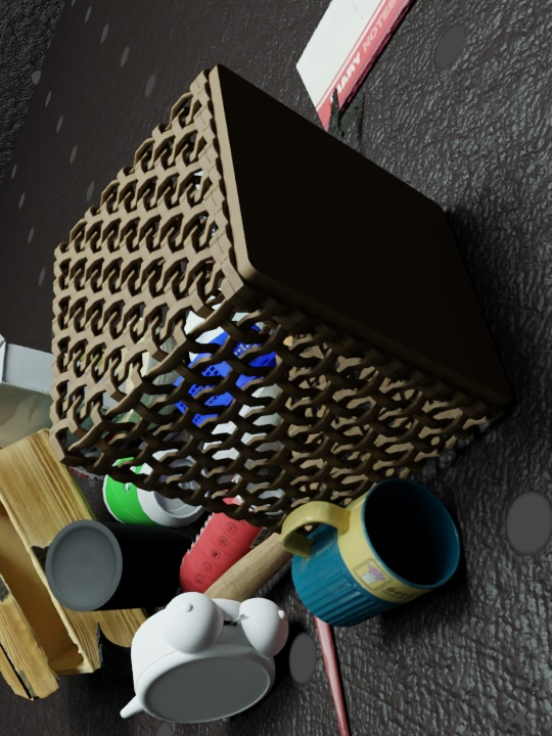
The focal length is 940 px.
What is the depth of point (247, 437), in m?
0.88
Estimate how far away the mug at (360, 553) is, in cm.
69.3
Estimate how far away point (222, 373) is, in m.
0.94
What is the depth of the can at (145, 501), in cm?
108.4
